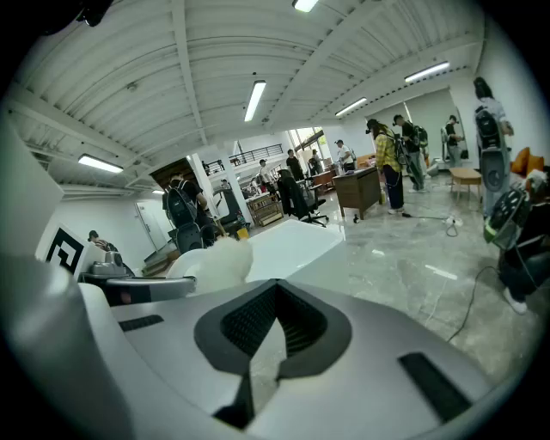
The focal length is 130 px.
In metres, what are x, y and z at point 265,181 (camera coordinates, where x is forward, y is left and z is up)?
(3.863, 0.312, 1.097)

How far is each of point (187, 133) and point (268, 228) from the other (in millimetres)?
2794

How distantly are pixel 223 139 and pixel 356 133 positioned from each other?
4911 mm

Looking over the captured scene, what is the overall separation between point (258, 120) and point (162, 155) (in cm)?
269.4

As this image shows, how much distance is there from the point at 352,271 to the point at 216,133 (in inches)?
162.10

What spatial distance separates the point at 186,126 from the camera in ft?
6.661

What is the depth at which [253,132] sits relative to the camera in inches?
134.70

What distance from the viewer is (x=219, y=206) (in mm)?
3808

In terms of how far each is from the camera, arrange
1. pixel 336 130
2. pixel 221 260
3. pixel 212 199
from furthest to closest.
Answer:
pixel 336 130, pixel 212 199, pixel 221 260

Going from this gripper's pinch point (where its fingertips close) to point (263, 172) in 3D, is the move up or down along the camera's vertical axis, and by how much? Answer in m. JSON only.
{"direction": "up", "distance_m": 1.437}

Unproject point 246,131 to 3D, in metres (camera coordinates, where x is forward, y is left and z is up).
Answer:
(3.345, 0.876, 2.509)

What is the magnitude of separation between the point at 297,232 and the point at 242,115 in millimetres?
3140

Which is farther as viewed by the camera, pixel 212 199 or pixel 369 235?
pixel 212 199

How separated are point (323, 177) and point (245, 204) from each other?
277.2 cm

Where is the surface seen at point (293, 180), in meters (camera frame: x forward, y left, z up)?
(1.851, -0.252, 0.553)

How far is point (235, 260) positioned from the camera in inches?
5.84

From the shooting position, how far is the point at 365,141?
13.156ft

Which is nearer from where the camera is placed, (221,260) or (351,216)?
(221,260)

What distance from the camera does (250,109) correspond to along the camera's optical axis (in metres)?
2.037

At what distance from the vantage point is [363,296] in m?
0.785

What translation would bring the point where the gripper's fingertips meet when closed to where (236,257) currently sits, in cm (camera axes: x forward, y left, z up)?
(4.5, 4.1, 0.5)

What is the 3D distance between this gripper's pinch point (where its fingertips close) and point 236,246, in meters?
0.074

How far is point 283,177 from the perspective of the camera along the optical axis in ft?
6.334

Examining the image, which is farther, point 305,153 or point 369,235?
point 305,153

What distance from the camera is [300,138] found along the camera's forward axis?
5570mm

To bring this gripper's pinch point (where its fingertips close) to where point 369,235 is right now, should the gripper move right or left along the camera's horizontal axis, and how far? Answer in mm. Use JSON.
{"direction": "right", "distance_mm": 1181}

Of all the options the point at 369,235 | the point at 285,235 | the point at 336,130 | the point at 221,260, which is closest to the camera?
the point at 221,260
